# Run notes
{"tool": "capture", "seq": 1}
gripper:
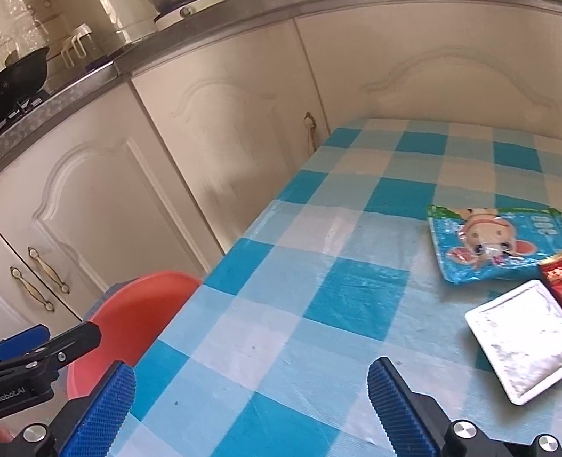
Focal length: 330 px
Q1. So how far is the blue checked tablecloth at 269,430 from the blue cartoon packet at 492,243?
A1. 184 mm

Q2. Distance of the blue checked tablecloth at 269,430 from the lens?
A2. 151 mm

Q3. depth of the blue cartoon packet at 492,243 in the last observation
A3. 190 mm

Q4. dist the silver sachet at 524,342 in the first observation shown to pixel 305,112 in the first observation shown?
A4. 439 mm

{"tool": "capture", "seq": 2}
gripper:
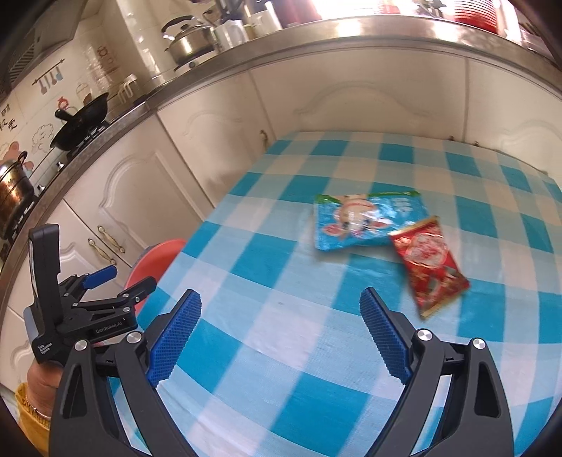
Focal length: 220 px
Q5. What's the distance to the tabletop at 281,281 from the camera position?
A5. 199 mm

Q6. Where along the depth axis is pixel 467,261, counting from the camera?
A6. 148 mm

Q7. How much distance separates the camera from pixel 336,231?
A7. 206 mm

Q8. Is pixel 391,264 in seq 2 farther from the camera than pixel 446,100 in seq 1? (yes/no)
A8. no

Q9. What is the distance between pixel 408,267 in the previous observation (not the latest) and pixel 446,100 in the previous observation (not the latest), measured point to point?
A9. 274 mm

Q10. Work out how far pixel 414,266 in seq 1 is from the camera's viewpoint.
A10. 213 mm

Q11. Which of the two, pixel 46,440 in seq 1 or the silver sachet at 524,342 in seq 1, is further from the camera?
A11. the silver sachet at 524,342 in seq 1

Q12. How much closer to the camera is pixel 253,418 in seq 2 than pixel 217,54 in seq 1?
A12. 367 mm

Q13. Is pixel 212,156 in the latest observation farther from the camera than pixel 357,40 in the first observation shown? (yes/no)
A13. yes

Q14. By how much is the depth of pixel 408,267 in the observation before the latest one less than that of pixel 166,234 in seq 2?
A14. 503 mm

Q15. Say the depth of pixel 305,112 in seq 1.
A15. 492 mm

